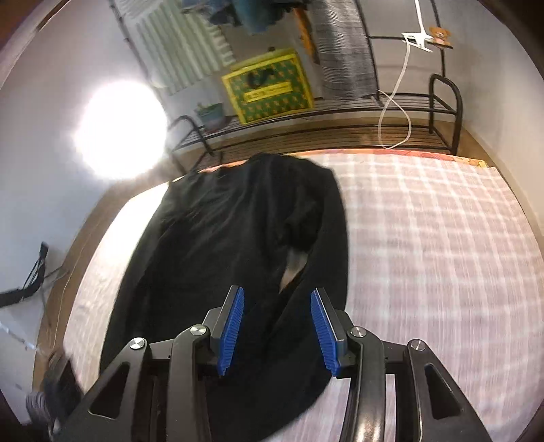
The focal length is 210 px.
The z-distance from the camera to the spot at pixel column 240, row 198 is 0.360 metres.
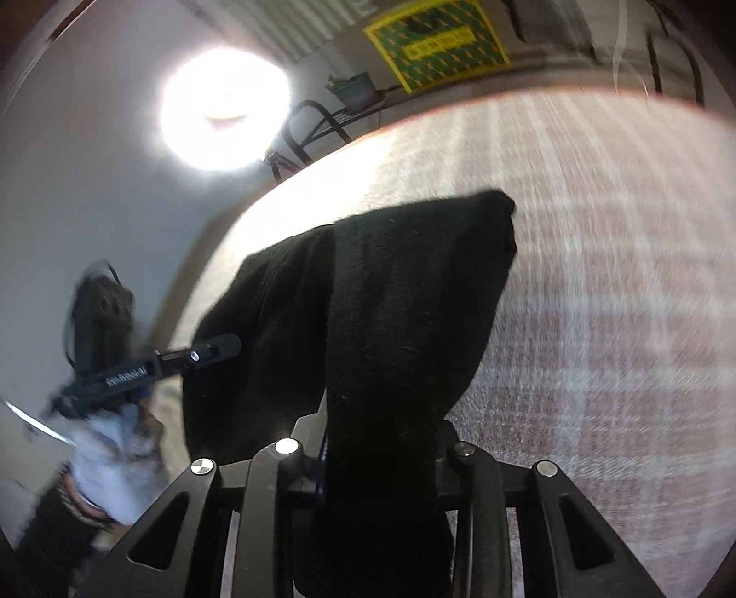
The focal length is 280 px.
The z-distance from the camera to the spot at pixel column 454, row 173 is 0.236 metres.
